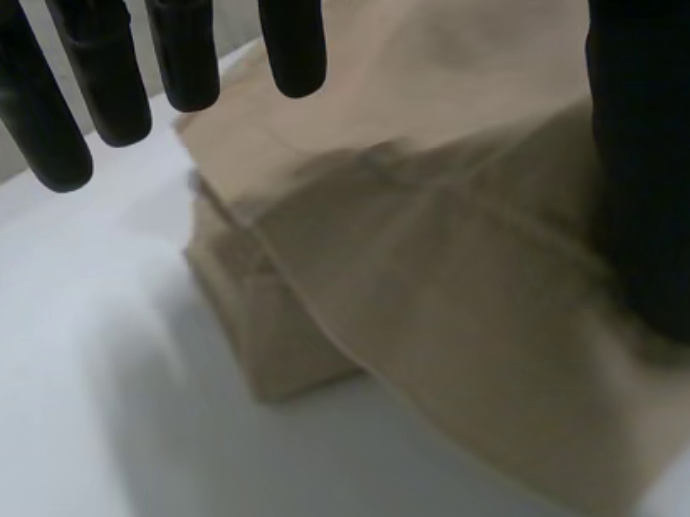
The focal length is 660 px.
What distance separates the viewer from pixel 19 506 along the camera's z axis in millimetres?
235

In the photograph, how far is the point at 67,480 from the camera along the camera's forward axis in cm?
23.8

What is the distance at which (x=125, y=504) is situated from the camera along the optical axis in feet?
0.732

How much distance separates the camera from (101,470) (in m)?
0.239

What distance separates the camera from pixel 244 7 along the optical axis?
595mm

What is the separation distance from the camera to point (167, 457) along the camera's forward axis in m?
0.236

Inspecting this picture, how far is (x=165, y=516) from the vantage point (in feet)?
0.706

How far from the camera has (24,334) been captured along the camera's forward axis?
325 mm

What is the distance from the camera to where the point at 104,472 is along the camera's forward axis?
237mm
